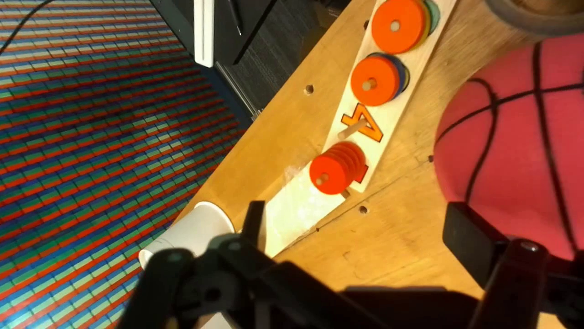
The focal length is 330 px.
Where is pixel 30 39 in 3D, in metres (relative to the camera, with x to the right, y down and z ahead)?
(-0.814, -0.392, 1.036)

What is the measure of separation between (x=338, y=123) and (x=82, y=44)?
1.21 meters

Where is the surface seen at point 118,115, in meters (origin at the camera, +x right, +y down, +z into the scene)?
(-0.598, -0.174, 1.142)

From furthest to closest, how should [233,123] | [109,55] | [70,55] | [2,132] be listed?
[233,123], [109,55], [70,55], [2,132]

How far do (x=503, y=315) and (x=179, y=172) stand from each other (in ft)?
3.99

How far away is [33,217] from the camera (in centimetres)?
86.4

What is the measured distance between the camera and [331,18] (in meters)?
1.02

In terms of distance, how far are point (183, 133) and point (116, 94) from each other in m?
0.26

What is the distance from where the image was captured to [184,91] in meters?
1.39

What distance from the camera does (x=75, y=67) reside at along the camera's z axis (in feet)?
3.64

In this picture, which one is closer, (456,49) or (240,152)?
(456,49)

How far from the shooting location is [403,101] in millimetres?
268

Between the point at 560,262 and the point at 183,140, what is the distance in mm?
1276

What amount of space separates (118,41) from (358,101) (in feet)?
4.20

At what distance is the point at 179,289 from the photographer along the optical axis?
0.09 m

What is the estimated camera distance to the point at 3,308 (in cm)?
75.8

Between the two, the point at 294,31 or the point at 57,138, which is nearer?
the point at 57,138

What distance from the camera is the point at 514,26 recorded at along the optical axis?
8.57 inches

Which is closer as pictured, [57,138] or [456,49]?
[456,49]

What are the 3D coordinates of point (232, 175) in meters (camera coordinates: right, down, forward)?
(-0.082, 0.012, 0.444)

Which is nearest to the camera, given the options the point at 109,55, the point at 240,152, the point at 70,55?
the point at 240,152

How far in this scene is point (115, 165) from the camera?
1062mm

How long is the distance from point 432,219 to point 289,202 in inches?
5.78
